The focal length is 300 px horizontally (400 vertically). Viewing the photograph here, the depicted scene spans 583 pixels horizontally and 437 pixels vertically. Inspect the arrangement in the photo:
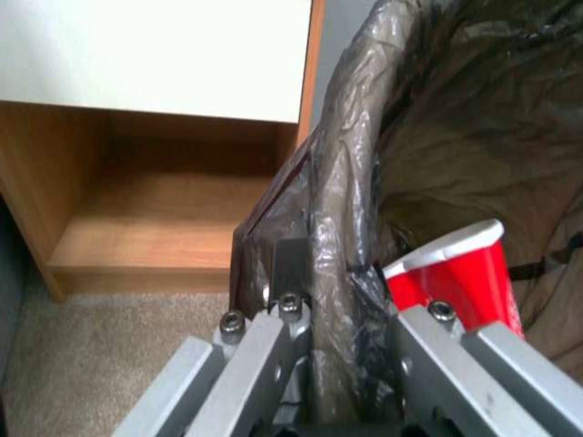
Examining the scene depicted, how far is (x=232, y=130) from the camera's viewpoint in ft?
2.262

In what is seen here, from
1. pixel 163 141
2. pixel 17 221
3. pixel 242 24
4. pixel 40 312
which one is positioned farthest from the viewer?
pixel 163 141

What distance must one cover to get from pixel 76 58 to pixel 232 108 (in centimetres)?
15.3

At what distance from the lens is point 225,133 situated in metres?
0.691

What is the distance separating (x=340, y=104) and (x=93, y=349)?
514 mm

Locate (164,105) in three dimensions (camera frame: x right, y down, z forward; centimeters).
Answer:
(-14.1, -9.5, 32.7)

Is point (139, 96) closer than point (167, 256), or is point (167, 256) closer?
point (139, 96)

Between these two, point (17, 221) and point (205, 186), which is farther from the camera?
point (205, 186)

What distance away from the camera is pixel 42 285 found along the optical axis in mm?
506

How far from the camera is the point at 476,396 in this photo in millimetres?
65

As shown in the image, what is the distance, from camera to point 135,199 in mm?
557

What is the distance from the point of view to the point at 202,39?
284mm

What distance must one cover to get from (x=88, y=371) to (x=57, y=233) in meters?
0.175

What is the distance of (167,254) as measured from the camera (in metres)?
0.498

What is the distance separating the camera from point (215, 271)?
1.654 ft

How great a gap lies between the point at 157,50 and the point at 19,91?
15.5cm

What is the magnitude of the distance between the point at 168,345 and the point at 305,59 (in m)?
0.392

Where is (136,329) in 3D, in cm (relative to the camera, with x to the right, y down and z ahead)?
(-25.7, 13.6, 49.0)

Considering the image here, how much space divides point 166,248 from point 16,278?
0.239 metres

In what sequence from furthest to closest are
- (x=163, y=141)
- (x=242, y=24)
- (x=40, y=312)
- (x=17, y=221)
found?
(x=163, y=141)
(x=40, y=312)
(x=17, y=221)
(x=242, y=24)

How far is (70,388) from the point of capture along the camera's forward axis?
0.427 metres

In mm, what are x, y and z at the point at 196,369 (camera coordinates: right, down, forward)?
(-26, 30, 80)
